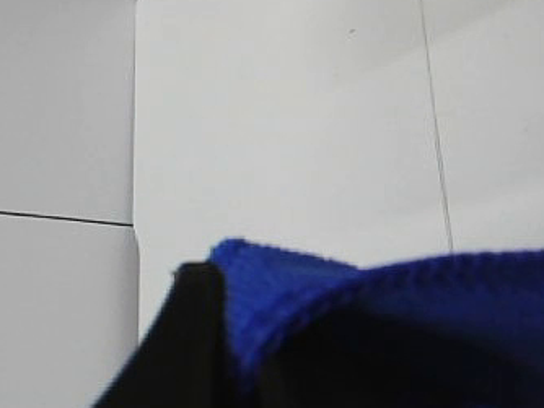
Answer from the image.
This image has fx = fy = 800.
the point at column 435, row 49 camera range - 773 mm
the point at column 324, row 189 camera range - 882 mm
the point at column 497, row 60 camera range - 714 mm
the point at column 287, row 303 camera range - 97 mm
the point at column 398, row 17 camera range - 818 mm
the point at column 471, row 132 camera range - 731 mm
